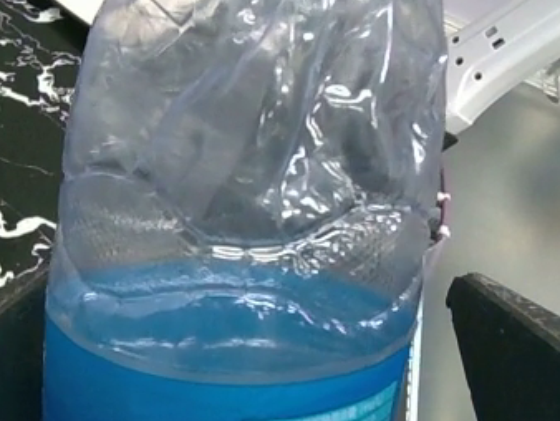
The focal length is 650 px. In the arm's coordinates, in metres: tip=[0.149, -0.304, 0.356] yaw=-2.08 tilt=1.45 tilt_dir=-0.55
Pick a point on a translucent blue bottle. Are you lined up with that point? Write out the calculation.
Translucent blue bottle: pixel (247, 212)
Where the gripper would land if lowered straight down: (265, 285)
Gap right in the image: about -0.019 m
Gap up in the image: about -0.014 m, ignoring height (the point only appears above the landing spot because of the viewpoint)
Image right, in the arm's axes = (cos(yaw), sin(yaw)) = (cos(-2.08), sin(-2.08)) = (-0.487, -0.873)
Image up, in the arm's axes = (-sin(yaw), cos(yaw)) = (0.873, -0.487)
Move = gap right * image right + gap up * image up = -0.019 * (-0.487, -0.873) + (-0.014) * (0.873, -0.487) = (-0.003, 0.023) m
Target = tip + move = (0.149, -0.304) + (-0.003, 0.023) = (0.146, -0.281) m
Distance to move = sqrt((-0.003)^2 + 0.023^2) = 0.023 m
Lined up (within 0.02 m)? 0.023 >= 0.02, so no
